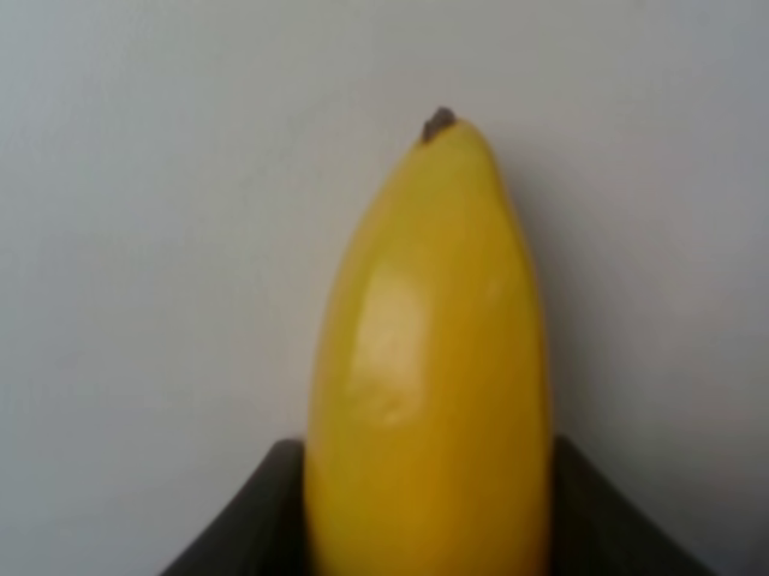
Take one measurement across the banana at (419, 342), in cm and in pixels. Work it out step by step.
Real span ≈ 2.7 cm
Endpoints: (320, 342), (543, 342)
Span in the image = 543 − 320 = 223 px
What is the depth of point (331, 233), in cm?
11.7
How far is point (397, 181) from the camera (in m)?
0.092
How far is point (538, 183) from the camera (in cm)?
11.9
